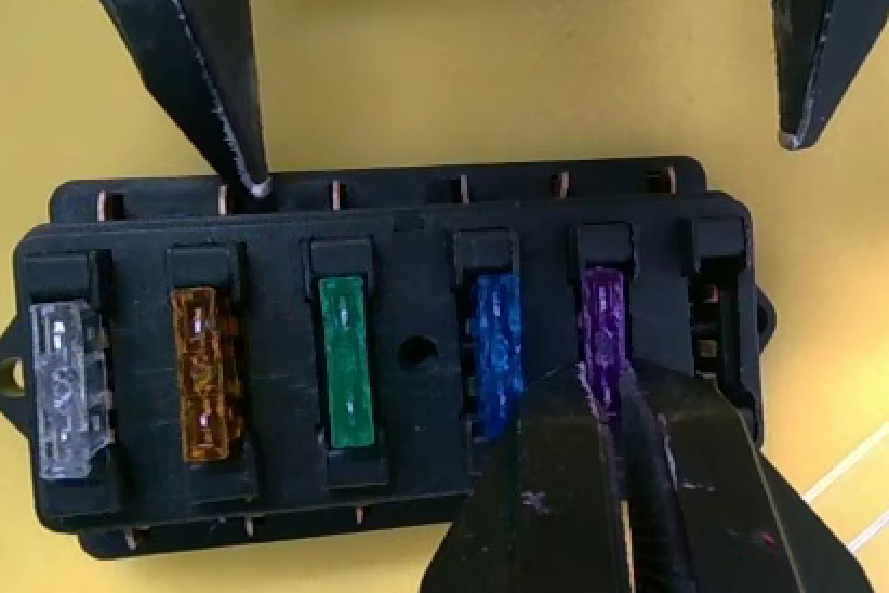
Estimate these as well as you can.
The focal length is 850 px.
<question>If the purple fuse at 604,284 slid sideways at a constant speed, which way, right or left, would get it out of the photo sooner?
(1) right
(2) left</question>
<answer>1</answer>
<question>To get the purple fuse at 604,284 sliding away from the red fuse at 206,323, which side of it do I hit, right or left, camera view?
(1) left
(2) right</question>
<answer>1</answer>
